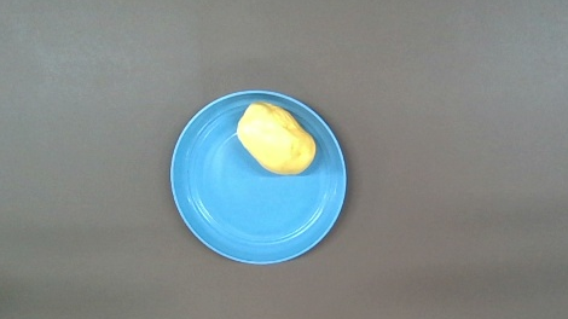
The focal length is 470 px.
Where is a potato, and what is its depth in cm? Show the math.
Location: (276, 137)
Edge pixels: (245, 109), (305, 169)
Size in the image = sqrt((305 - 245)^2 + (169 - 109)^2) = 85 px
Real size ≈ 9.0 cm
Depth = focal length * real size / size in the image = 470 * 9.0 / 85 = 49.8 cm
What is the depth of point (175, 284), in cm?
58.6
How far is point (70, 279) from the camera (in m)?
0.58
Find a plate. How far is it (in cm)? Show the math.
Location: (258, 196)
Edge pixels: (171, 177), (347, 177)
Size in the image = 347 - 171 = 176 px
Real size ≈ 20.2 cm
Depth = focal length * real size / size in the image = 470 * 20.2 / 176 = 53.9 cm
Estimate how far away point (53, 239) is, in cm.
56.8
